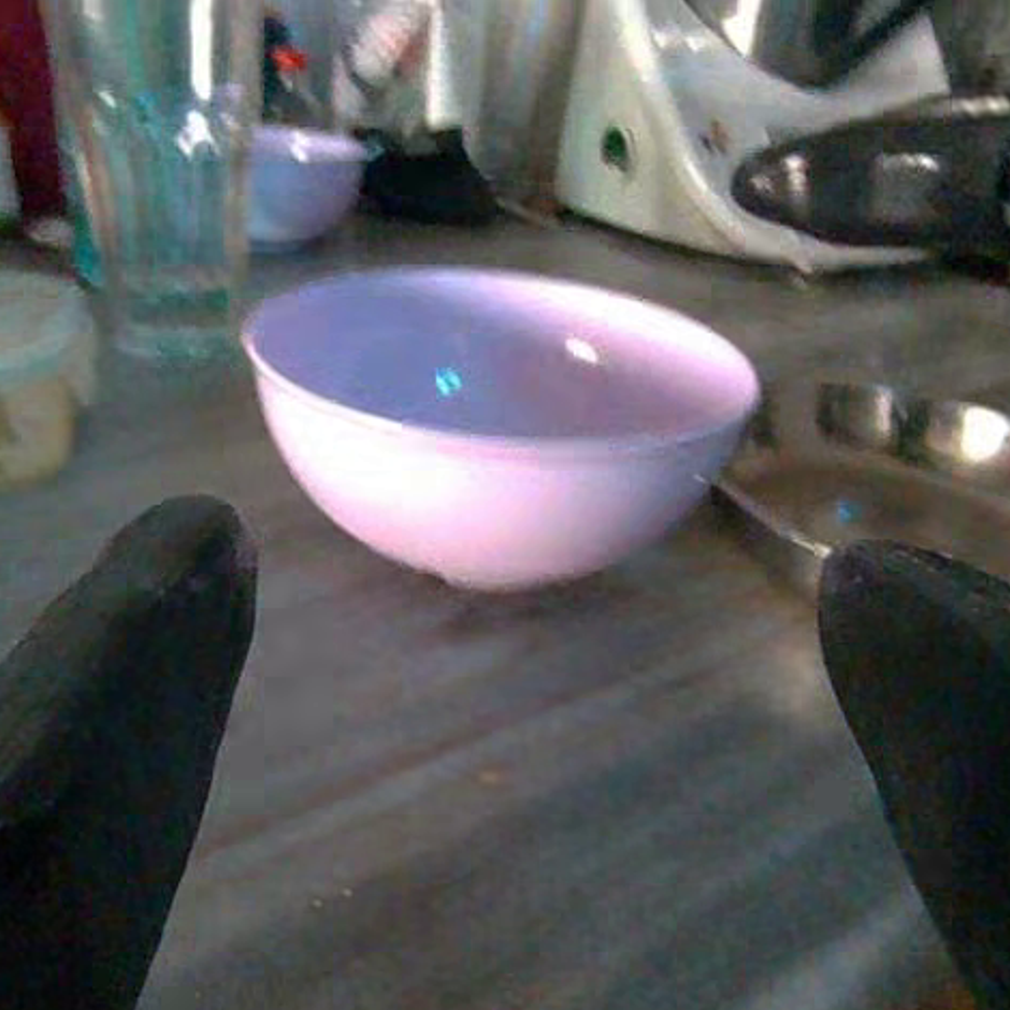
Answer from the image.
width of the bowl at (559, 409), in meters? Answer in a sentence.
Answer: The breadth of the bowl at (559, 409) is about 0.114 m.
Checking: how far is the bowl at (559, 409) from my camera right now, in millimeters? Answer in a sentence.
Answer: Relative to the camera, the bowl at (559, 409) sits at a depth of 298 mm.
